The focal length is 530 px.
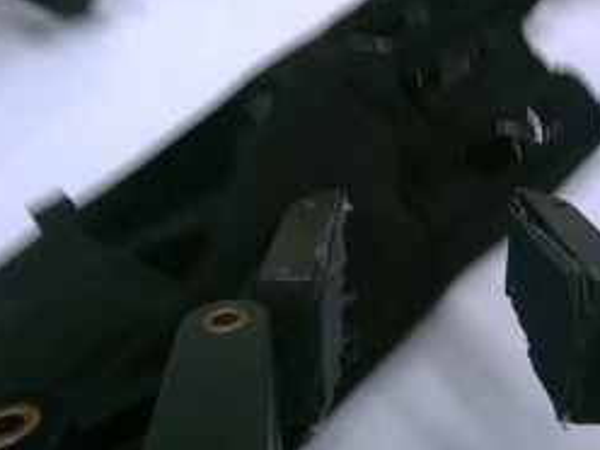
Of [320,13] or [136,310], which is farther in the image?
[320,13]

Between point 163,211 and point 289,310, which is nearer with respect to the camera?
point 289,310

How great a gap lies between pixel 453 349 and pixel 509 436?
24 millimetres

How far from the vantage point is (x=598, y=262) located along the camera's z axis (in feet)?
0.22

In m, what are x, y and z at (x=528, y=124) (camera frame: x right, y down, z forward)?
(0.069, -0.030, 0.149)

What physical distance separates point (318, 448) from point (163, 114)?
0.12 metres

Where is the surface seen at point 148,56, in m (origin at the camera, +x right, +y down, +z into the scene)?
(-0.056, -0.064, 0.208)

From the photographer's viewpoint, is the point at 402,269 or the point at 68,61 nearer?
the point at 402,269

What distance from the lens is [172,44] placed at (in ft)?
0.69

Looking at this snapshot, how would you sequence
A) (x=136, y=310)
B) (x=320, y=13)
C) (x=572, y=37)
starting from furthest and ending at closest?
(x=320, y=13) > (x=572, y=37) > (x=136, y=310)

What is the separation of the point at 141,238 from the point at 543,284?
94 millimetres

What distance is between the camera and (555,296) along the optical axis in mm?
74

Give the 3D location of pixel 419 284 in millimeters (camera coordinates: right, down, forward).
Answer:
(30, 15, 129)

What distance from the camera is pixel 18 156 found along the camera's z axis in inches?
7.56

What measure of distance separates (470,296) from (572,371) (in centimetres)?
6.7

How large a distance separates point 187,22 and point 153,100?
0.04 meters

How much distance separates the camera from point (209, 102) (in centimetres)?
19.1

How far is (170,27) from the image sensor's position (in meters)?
0.21

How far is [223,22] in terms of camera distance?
0.693ft

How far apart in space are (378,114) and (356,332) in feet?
0.22

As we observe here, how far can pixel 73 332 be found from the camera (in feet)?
0.42

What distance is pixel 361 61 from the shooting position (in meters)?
0.16

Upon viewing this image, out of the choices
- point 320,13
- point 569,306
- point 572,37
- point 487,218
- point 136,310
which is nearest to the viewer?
point 569,306
